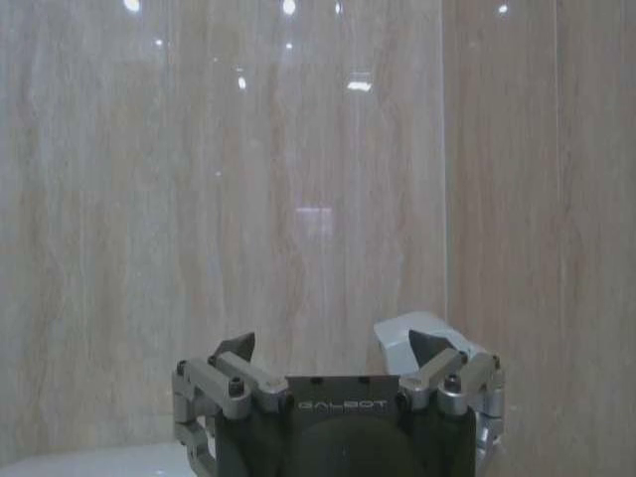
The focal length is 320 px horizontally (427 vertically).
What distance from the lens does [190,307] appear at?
511mm

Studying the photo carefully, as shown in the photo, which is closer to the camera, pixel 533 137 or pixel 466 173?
pixel 533 137

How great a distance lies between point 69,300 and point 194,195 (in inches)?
8.99

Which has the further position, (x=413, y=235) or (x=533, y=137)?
(x=413, y=235)

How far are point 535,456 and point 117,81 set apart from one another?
27.96 inches

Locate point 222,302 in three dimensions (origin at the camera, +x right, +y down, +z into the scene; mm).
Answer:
(-158, 71, 513)

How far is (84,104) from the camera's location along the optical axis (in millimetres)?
515

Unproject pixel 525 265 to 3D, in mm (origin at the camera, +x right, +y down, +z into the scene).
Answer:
(242, 20, 381)

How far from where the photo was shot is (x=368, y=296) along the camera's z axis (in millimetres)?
517

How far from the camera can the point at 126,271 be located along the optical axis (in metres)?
0.509

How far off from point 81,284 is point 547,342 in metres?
0.640

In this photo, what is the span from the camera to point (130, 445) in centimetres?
49.2

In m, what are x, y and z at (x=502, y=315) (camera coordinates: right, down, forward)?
(0.241, 0.072, 0.426)

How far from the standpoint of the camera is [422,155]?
1.757 feet

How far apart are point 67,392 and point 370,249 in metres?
0.499

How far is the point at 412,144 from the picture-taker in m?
0.536

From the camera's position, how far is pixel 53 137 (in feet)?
1.673

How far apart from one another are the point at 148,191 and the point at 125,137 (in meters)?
0.075

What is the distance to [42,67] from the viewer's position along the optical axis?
512 millimetres

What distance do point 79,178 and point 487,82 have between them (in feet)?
2.059
